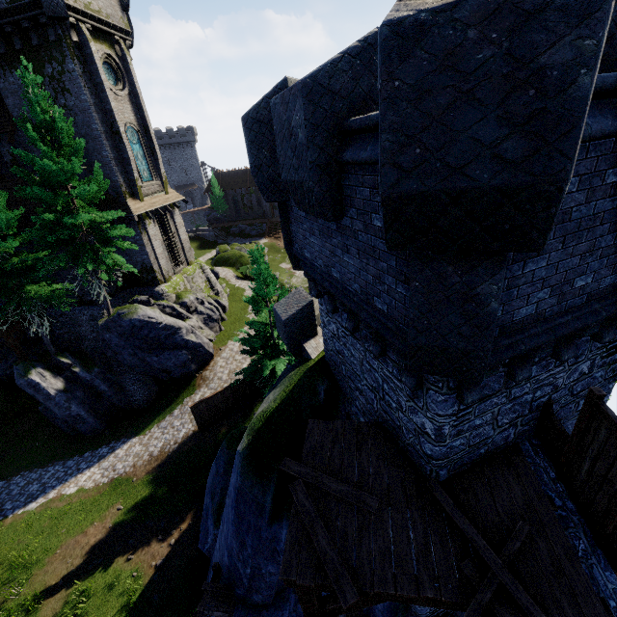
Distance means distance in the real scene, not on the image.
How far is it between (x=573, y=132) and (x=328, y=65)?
3.03 m

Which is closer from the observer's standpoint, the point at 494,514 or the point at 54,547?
the point at 494,514

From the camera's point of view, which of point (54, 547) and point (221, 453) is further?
point (54, 547)

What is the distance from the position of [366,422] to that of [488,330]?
4.29 metres

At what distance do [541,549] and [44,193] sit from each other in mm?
21312

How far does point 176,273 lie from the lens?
87.5 ft

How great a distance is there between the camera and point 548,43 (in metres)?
1.95

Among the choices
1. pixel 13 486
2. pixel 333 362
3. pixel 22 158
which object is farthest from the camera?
pixel 13 486

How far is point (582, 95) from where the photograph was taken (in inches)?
78.4

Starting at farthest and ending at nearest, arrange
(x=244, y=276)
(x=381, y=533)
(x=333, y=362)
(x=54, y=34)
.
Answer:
(x=244, y=276) > (x=54, y=34) > (x=333, y=362) > (x=381, y=533)

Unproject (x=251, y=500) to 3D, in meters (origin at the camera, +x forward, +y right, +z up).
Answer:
(7.59, -1.41, -4.73)

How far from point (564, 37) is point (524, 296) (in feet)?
7.80

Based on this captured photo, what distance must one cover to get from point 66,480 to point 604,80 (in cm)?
2769

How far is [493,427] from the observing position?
5457mm

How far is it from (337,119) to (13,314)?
27.3 m

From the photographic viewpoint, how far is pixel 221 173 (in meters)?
61.9

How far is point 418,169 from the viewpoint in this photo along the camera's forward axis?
255 centimetres

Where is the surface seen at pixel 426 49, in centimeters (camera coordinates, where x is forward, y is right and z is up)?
(219, 84, 184)

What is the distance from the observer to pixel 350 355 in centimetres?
755

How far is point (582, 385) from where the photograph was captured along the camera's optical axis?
609 centimetres

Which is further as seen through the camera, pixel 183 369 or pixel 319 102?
pixel 183 369

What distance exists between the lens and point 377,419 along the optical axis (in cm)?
706

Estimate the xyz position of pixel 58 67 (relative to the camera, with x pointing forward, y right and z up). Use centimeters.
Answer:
(1831, -1485, 1434)
